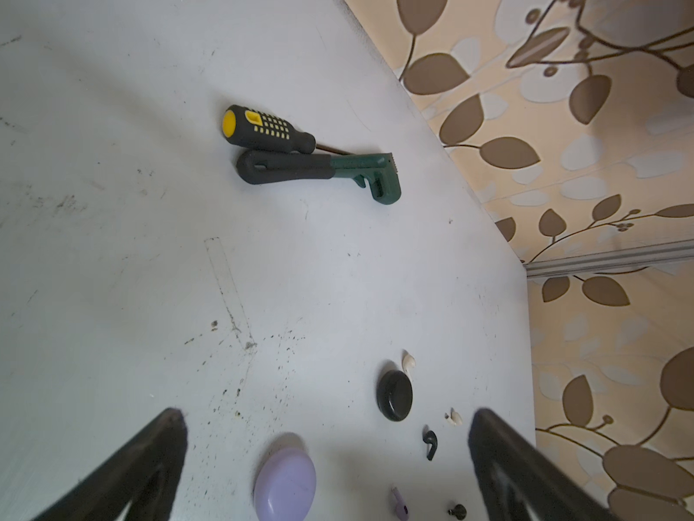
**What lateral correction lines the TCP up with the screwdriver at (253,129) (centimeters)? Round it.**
Probably 6 centimeters to the left.

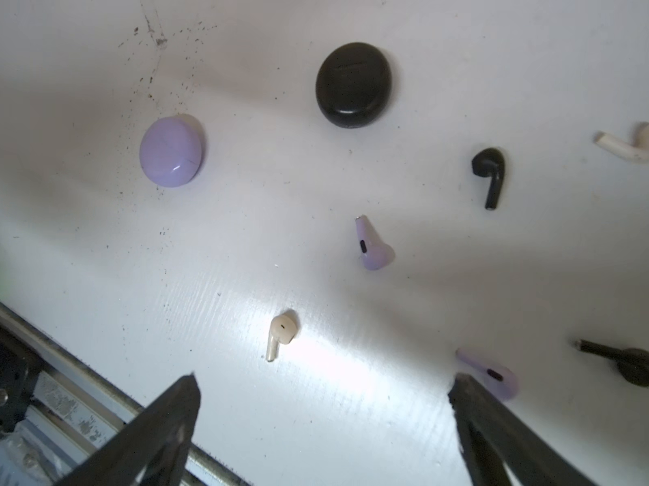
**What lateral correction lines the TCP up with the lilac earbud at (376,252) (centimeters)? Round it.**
Probably 3 centimeters to the right.

